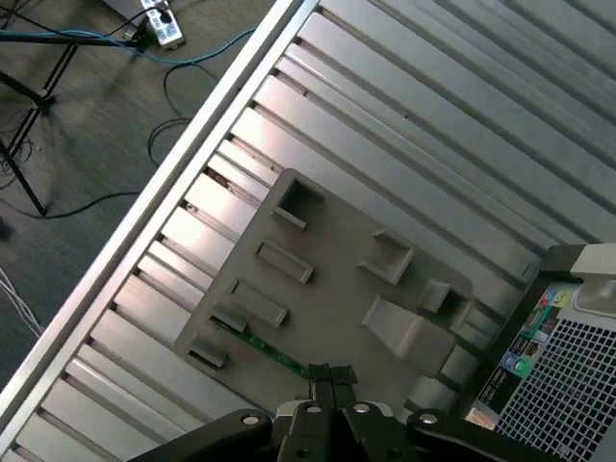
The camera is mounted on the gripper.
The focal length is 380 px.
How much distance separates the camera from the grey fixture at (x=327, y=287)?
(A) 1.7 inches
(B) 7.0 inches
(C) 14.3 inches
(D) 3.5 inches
C
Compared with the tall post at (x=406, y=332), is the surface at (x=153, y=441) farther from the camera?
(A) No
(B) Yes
B
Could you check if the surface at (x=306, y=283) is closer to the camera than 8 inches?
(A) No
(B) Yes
A
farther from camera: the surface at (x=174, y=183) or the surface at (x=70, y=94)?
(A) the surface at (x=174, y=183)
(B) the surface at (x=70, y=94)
B
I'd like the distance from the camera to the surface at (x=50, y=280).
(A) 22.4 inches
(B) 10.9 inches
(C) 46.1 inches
C
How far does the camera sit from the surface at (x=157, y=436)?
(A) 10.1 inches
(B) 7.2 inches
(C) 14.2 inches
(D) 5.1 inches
C
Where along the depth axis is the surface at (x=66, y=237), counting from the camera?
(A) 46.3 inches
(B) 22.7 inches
A
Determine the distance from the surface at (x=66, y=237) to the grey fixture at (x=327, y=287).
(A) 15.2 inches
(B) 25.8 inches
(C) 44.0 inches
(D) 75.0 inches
C
